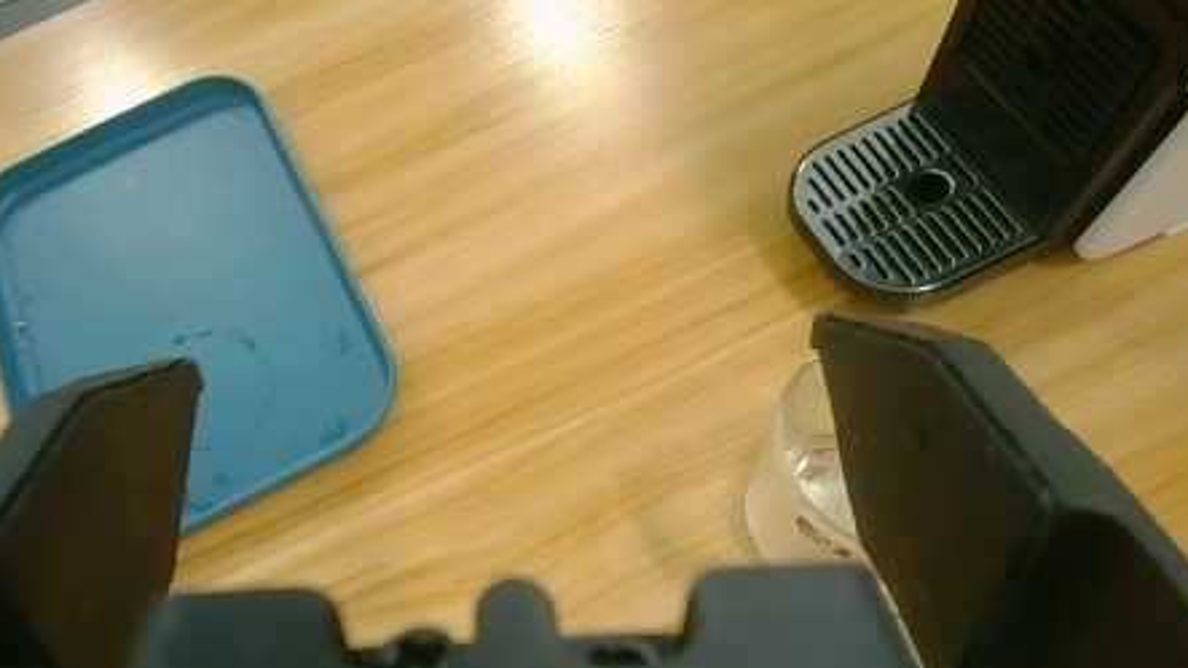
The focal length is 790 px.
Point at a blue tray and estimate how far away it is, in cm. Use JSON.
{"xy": [164, 232], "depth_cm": 40.6}
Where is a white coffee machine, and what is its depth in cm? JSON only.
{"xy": [1143, 57], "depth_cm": 24.3}
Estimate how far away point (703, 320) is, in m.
0.352
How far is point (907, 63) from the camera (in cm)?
38.9
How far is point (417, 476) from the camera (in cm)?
34.2
